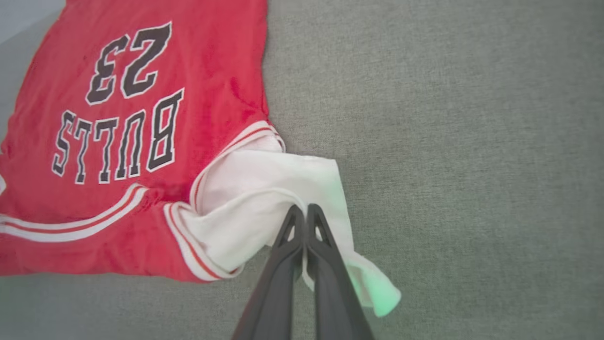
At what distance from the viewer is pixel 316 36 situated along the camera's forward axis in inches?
7.07

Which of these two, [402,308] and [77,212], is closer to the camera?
[402,308]

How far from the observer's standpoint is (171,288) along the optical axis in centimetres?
17.3

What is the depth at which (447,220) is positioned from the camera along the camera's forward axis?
0.135 metres

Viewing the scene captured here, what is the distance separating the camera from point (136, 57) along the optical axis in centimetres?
21.9

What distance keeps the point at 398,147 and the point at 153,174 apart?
0.600ft

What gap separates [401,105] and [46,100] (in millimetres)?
367

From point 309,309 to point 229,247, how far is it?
69mm

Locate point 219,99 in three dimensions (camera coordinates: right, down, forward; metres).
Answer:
(-0.063, -0.054, 0.180)

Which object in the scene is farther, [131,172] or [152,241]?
[131,172]

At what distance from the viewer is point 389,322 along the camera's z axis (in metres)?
0.135

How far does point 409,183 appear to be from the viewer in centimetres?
14.2

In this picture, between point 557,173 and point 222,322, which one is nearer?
point 557,173

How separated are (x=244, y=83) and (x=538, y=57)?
20.1 cm

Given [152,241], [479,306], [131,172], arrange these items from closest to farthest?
[479,306] → [152,241] → [131,172]

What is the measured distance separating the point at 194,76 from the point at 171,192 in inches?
3.77

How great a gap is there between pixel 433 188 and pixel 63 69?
0.391 meters

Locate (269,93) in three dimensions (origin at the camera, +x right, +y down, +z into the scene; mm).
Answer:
(-23, -57, 176)

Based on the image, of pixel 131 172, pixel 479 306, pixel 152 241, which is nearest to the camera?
pixel 479 306

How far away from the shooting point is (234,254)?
0.123m

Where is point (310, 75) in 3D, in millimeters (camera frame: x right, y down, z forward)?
(7, -69, 172)

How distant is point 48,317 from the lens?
7.91 inches

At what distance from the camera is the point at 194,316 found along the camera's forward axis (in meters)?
0.165
